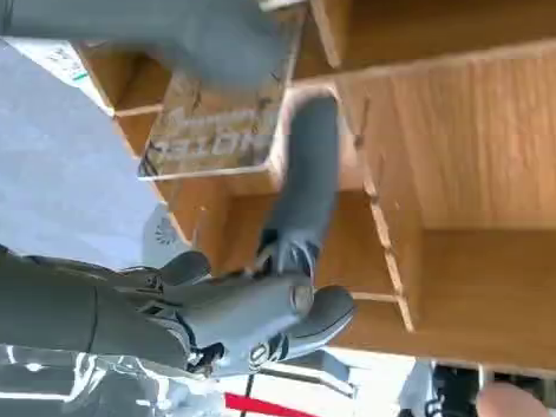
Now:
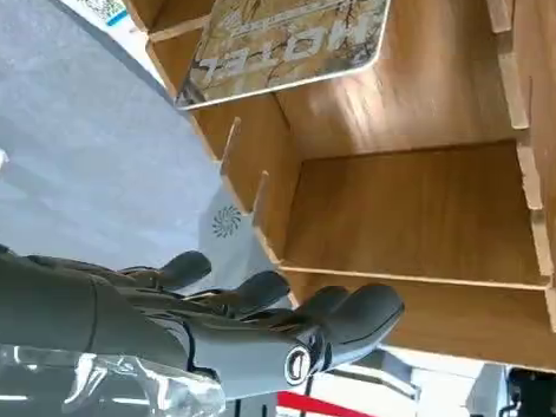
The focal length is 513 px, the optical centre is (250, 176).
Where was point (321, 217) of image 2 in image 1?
[246, 244]
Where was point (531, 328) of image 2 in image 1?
[394, 327]
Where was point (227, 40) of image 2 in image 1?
[174, 130]
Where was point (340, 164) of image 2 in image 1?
[261, 201]
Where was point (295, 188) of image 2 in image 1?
[227, 219]
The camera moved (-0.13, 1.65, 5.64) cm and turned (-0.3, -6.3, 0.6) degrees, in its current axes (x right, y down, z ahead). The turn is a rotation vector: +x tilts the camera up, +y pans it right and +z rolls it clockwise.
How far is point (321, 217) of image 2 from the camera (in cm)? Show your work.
Match in image 1: (246, 244)
Lens distortion: small
Corrected for the turn = (246, 244) rotated by (0.3, 6.3, -0.6) degrees = (303, 241)
Disparity in y = 241 − 217 = 24 px
Pixels from centre = 241 − 176 = 65 px
Depth = (focal length × move down − pixels from centre × move ahead) / disparity = (513 × 1.65 − 65 × 5.64) / 24 = (846.45 − 366.6) / 24 = 479.85 / 24 = 20.0 cm
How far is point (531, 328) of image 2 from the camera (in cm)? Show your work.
Match in image 1: (394, 327)
Lens distortion: small
Corrected for the turn = (394, 327) rotated by (0.3, 6.3, -0.6) degrees = (458, 328)
Disparity in x = 458 − 531 = -73 px
Pixels from centre = 458 − 250 = 208 px
Depth = (focal length × move right − pixels from centre × move ahead) / disparity = (513 × (-0.13) − 208 × 5.64) / (-73) = (-66.69 − 1173.12) / (-73) = -1239.81 / (-73) = 17.0 cm
